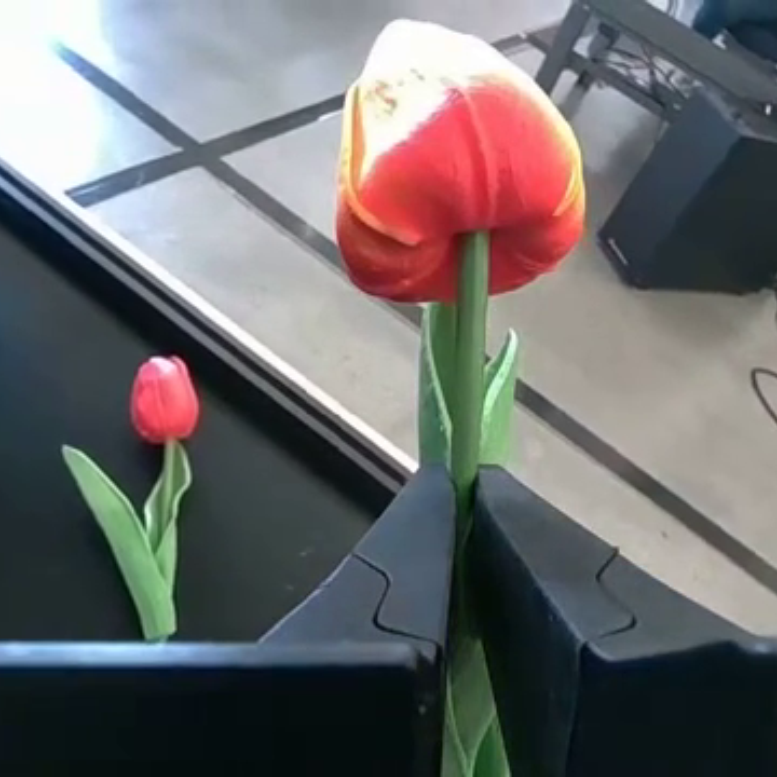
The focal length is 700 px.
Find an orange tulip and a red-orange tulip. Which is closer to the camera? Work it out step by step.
Orange tulip: pixel (460, 162), depth ≈ 9.3 cm
Red-orange tulip: pixel (162, 389), depth ≈ 36.1 cm
Compare the depths: 9.3 < 36.1
Closer: orange tulip
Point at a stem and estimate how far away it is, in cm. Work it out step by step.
Pixel: (469, 309)
Edges: (460, 542), (473, 234)
Apparent span = sqrt((473 - 460)^2 + (542 - 234)^2) = 308 px
Actual span ≈ 4.3 cm
Distance = focal length * actual span / apparent span = 700 * 4.3 / 308 = 9.8 cm
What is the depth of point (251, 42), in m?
2.41
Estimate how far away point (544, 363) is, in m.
1.84
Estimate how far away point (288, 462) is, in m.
0.40
